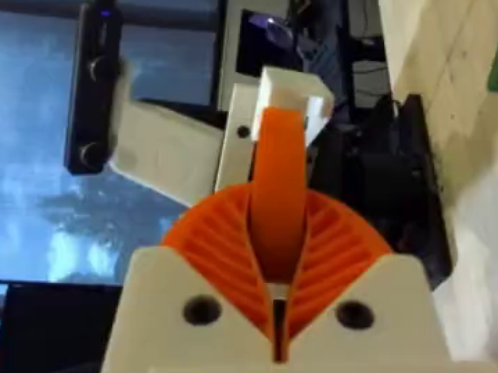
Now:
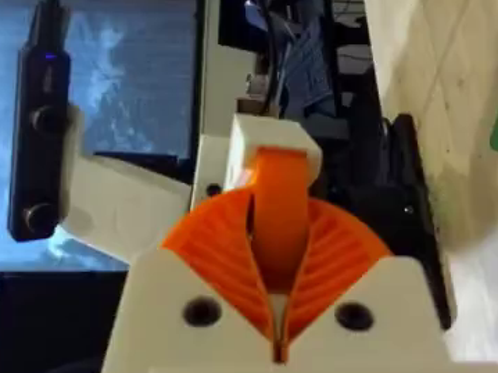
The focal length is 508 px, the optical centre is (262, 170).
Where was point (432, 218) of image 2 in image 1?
[436, 179]
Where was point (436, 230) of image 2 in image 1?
[440, 190]
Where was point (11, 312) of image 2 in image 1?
[19, 319]
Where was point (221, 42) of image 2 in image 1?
[238, 67]
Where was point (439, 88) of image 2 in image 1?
[445, 65]
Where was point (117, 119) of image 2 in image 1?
hidden
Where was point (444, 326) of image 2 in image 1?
[446, 272]
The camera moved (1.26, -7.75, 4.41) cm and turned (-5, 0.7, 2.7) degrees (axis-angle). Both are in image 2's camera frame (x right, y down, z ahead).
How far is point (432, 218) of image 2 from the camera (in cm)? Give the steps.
Match in image 1: (436, 179)
Lens distortion: small
Without the rotation = (436, 179) rotated by (5, -0.7, -2.7) degrees = (429, 127)
Disparity in y = 127 - 218 = -91 px
Pixels from centre = 127 - 170 = -43 px
Depth = (focal length · move down - pixels from centre · move ahead) / disparity = (508 · (-7.75) - (-43) · 4.41) / (-91) = (-3937 - (-189.63)) / (-91) = -3747.37 / (-91) = 41.2 cm
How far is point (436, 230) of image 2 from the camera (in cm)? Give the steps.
Match in image 1: (440, 190)
Lens distortion: small
Without the rotation = (440, 190) rotated by (5, -0.7, -2.7) degrees = (433, 137)
Disparity in y = 137 - 230 = -93 px
Pixels from centre = 137 - 170 = -33 px
Depth = (focal length · move down - pixels from centre · move ahead) / disparity = (508 · (-7.75) - (-33) · 4.41) / (-93) = (-3937 - (-145.53)) / (-93) = -3791.47 / (-93) = 40.8 cm
